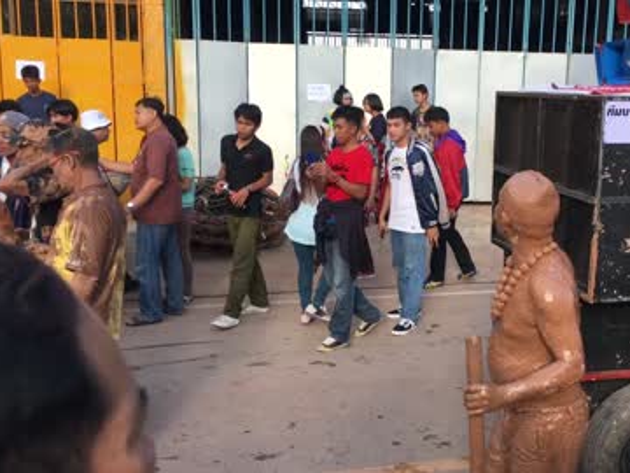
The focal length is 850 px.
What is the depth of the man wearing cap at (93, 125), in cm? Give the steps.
Edges: (81, 113), (108, 138)
Physical size: about 28.3 cm
Apparent size = sqrt((108 - 81)^2 + (138 - 113)^2) = 37 px
Distance from the camera = focal length * physical size / apparent size = 850 * 28.3 / 37 = 650.1 cm
